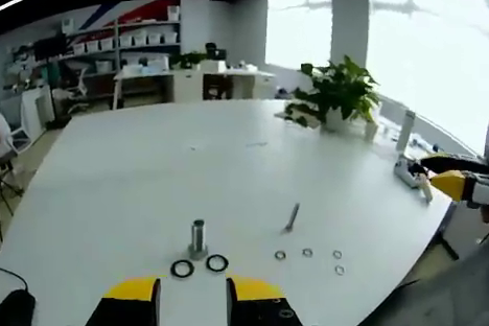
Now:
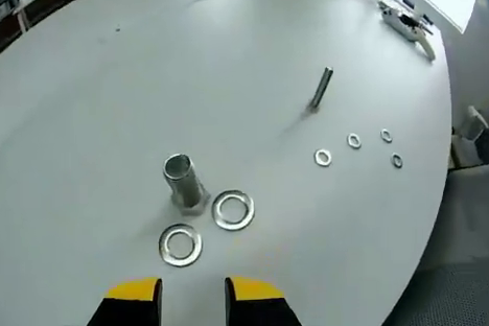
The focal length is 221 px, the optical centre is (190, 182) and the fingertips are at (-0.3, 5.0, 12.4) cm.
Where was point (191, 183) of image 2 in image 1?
[202, 235]
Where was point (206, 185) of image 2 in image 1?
[208, 249]
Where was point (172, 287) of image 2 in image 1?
[171, 293]
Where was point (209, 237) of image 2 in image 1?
[200, 271]
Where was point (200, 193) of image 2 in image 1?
[202, 246]
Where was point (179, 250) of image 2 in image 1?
[181, 272]
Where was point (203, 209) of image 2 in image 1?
[201, 258]
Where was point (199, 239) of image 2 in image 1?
[194, 270]
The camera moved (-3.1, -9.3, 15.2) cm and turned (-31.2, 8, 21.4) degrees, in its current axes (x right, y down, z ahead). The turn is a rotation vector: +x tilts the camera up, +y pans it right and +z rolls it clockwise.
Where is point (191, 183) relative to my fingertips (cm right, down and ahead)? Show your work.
Match in image 1: (202, 235)
Lens distortion: small
Without the rotation = (202, 235) rotated by (31.2, -8, -21.4) degrees = (167, 112)
Shift in y = 112 − 183 = -71 px
Pixels from centre = 112 − 182 = -70 px
Depth = (focal length × move down − pixels from centre × move ahead) / shift = (221 × (-9.3) − (-70) × 15.2) / (-71) = (-2055.3 − (-1064)) / (-71) = -991.3 / (-71) = 14.0 cm
Right of the camera = (x − centre x) × depth / focal length = (191 − 190) × 14.0 / 221 = 0.1 cm
Down from the camera = (y − centre y) × depth / focal length = (183 − 182) × 14.0 / 221 = 0.1 cm
From the fingertips = (right, down, depth) − fingertips = (0.1, 0.1, 14.0) − (-0.3, 5.0, 12.4) = (0.4, -4.9, 1.6) cm
If I closed now, would that point be between the fingertips? no
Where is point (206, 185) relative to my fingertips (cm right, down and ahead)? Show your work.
Match in image 1: (208, 249)
Lens distortion: small
Without the rotation = (208, 249) rotated by (31.2, -8, -21.4) degrees = (177, 123)
Shift in y = 123 − 185 = -62 px
Pixels from centre = 123 − 182 = -59 px
Depth = (focal length × move down − pixels from centre × move ahead) / shift = (221 × (-9.3) − (-59) × 15.2) / (-62) = (-2055.3 − (-896.8)) / (-62) = -1158.5 / (-62) = 18.7 cm
Right of the camera = (x − centre x) × depth / focal length = (206 − 190) × 18.7 / 221 = 1.4 cm
Down from the camera = (y − centre y) × depth / focal length = (185 − 182) × 18.7 / 221 = 0.3 cm
From the fingertips = (right, down, depth) − fingertips = (1.4, 0.3, 18.7) − (-0.3, 5.0, 12.4) = (1.7, -4.7, 6.3) cm
If I closed now, would that point be between the fingertips? no
